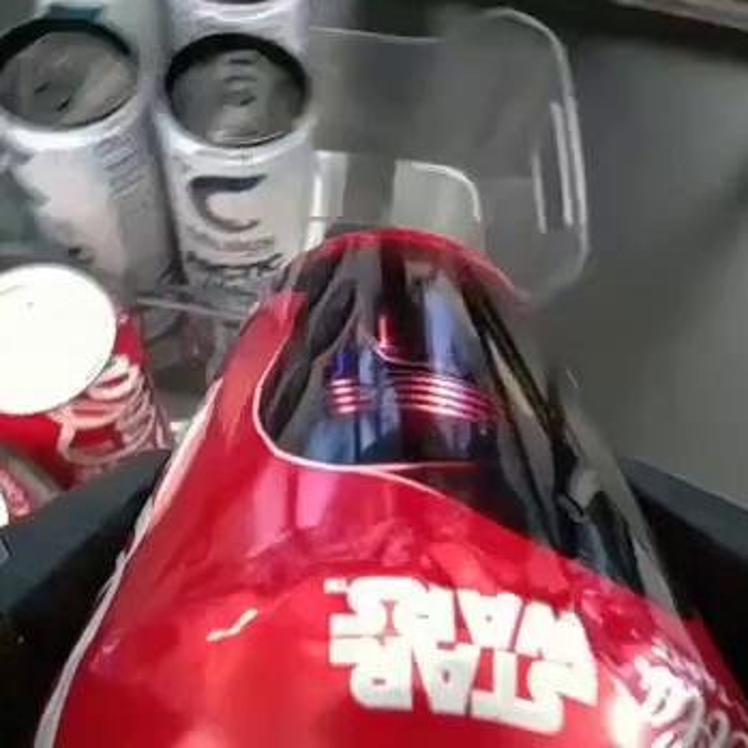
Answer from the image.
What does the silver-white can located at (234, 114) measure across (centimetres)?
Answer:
5.4 cm
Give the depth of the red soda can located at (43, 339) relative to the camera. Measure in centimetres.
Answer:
23.4 cm
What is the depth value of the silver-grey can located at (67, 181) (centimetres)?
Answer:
25.2 cm
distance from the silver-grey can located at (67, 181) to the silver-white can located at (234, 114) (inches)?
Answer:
2.6 in
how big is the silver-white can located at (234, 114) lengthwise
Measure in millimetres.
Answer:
105 mm
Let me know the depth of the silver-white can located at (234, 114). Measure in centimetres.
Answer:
24.4 cm
